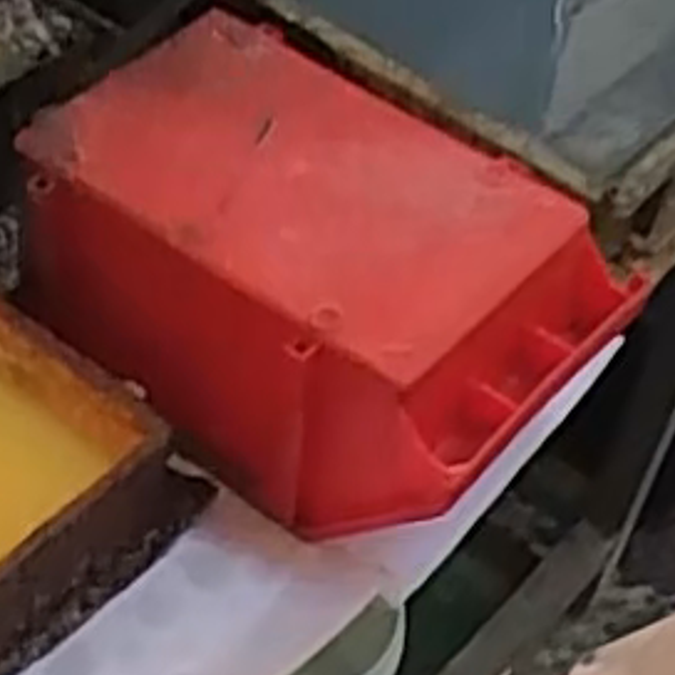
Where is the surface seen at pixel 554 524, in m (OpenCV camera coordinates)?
(0.206, 0.178, 1.447)

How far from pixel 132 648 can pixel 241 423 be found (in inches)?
4.03

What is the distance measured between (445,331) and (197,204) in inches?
4.44

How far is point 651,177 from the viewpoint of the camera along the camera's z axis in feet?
2.478

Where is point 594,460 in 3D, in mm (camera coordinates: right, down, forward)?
(232, 111, 1381)

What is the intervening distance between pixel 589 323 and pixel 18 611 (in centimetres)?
27.2

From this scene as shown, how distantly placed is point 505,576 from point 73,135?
2.772 feet

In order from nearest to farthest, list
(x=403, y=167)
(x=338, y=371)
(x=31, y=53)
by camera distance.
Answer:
(x=338, y=371)
(x=403, y=167)
(x=31, y=53)

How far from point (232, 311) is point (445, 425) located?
0.095 metres

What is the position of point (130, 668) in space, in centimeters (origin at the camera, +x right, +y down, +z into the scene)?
(-8.3, 13.3, 60.3)

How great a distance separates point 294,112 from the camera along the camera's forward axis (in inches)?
26.45

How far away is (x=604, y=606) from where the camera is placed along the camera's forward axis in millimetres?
1572

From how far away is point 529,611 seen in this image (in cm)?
141.8

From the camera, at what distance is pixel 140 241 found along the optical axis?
0.613 meters

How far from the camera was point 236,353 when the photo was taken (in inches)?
23.77

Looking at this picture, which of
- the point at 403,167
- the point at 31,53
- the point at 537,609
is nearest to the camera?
the point at 403,167

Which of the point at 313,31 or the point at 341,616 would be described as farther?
the point at 313,31

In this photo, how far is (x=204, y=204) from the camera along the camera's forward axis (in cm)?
61.9

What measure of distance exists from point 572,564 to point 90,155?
3.091 ft

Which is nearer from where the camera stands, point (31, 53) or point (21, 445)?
point (21, 445)

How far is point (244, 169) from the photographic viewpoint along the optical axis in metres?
0.633

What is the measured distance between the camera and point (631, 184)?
741 millimetres
